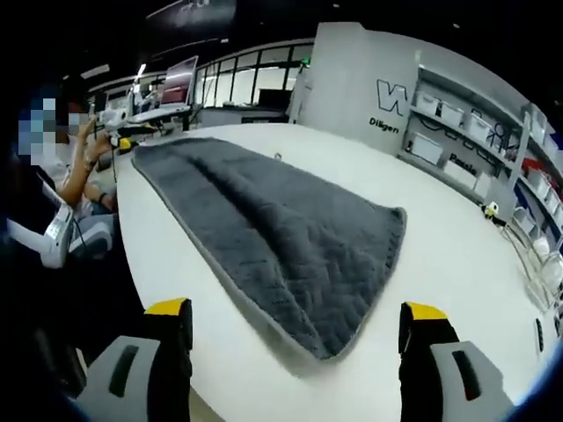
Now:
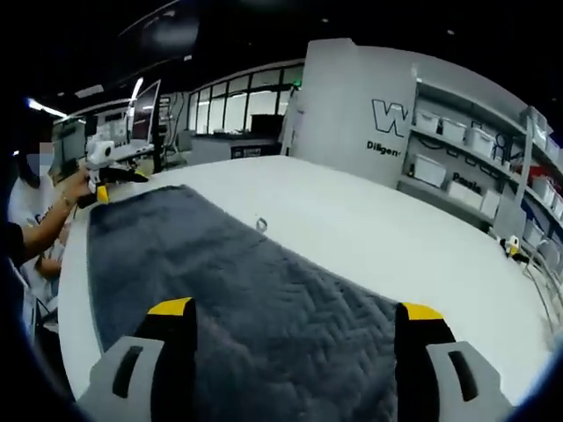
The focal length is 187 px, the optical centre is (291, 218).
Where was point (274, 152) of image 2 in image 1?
[283, 122]
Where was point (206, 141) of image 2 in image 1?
[217, 112]
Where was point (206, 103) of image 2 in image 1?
[213, 78]
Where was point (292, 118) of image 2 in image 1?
[300, 93]
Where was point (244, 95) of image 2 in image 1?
[253, 70]
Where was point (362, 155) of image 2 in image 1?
[365, 129]
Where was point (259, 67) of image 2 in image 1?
[268, 44]
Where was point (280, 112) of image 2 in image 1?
[288, 87]
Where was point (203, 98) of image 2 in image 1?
[211, 73]
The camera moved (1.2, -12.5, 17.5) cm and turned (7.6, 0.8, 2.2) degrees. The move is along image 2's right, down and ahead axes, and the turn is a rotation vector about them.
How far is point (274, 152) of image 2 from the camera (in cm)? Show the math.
Same point in image 1: (283, 122)
Lens distortion: too large to triangulate
Depth ~ 274.5 cm
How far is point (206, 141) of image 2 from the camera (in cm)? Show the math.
Same point in image 1: (217, 112)
Lens distortion: too large to triangulate
Depth ~ 241.8 cm
